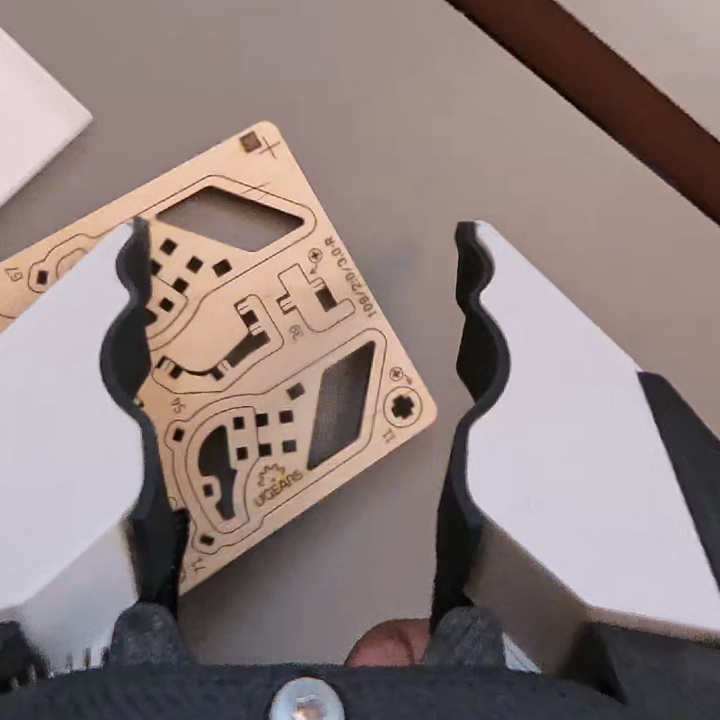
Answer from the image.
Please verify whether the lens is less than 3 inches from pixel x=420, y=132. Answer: no
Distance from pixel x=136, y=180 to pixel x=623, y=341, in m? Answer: Close to 0.143 meters.
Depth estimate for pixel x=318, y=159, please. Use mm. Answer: Somewhere near 160 millimeters.
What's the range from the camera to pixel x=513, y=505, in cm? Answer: It's 7.7 centimeters away.
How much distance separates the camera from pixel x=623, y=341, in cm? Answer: It's about 19.0 centimeters away.
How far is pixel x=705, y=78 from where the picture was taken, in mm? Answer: 184 millimeters or so.
